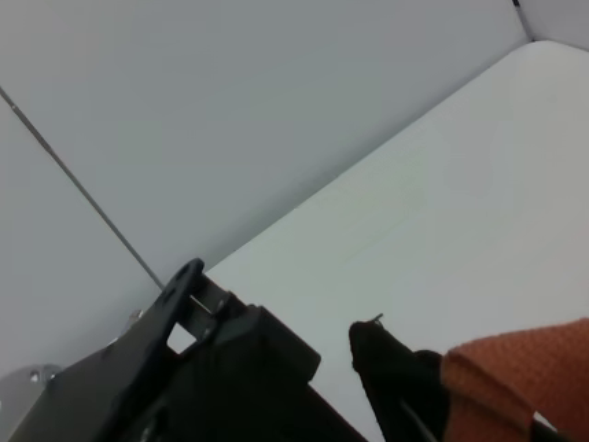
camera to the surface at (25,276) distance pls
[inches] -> I'd say 27.2 inches.
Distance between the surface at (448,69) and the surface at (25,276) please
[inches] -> ~16.5 inches
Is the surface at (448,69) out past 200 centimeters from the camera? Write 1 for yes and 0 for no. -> 0
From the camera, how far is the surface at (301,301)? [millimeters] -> 642 millimeters or so.
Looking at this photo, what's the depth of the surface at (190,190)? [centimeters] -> I'd say 71.7 centimeters.
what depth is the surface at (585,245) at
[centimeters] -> That's 54.0 centimeters.
